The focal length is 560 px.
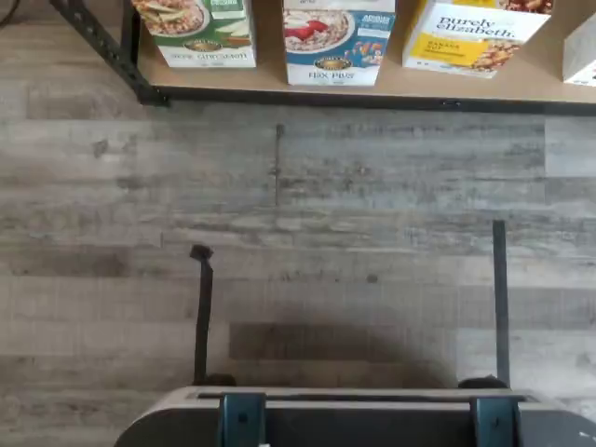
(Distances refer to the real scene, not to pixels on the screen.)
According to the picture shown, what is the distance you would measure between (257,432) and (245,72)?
0.52 metres

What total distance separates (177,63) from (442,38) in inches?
14.28

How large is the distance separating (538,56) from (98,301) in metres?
0.76

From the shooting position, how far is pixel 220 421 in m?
0.52

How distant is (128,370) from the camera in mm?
875

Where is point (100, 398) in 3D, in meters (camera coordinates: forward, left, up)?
(0.872, 0.317, -0.253)

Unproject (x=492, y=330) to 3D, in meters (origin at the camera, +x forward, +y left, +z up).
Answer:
(0.871, -0.287, -0.148)

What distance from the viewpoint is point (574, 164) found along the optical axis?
2.913 ft

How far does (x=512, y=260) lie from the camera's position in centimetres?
87.6

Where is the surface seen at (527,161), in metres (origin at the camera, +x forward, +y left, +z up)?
(0.887, -0.348, 0.114)

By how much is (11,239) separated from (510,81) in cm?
79.5

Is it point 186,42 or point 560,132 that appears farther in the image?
point 560,132

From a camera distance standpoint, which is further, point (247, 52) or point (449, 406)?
point (247, 52)

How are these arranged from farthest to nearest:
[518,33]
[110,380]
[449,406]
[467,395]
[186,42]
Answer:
[110,380]
[186,42]
[518,33]
[467,395]
[449,406]

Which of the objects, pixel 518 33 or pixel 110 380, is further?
pixel 110 380

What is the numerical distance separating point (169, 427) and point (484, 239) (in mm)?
559

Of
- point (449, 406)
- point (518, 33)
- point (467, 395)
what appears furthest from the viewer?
point (518, 33)

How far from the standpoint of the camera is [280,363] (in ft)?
2.86

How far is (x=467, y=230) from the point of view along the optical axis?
2.885 ft

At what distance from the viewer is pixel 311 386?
2.851ft

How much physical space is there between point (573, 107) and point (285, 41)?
1.504 ft

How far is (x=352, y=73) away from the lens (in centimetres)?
76.3

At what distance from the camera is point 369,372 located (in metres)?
0.87
